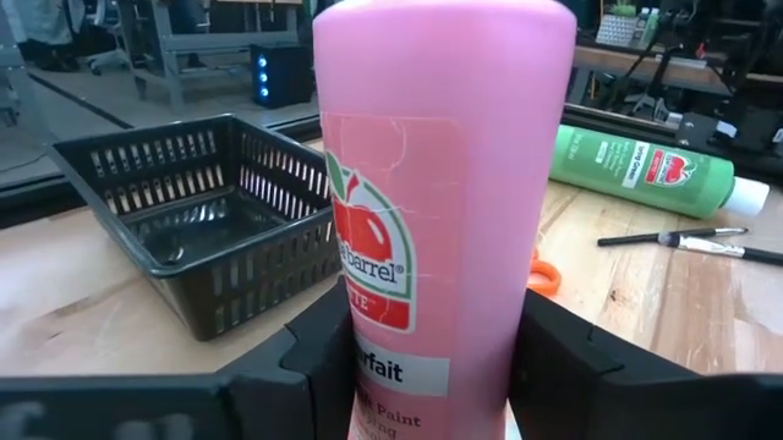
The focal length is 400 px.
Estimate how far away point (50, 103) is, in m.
2.833
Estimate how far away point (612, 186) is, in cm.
33.2
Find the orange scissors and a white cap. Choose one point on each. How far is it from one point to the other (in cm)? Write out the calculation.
Orange scissors: at (545, 279), depth ≈ 23.3 cm
White cap: at (749, 194), depth ≈ 30.0 cm
Difference across the image ≈ 19.2 cm
Depth difference = 30.0 - 23.3 = 6.7 cm
Total distance = √(difference across the image² + depth difference²) = √(19.2² + 6.7²) = 20.3 cm
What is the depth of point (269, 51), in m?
3.079
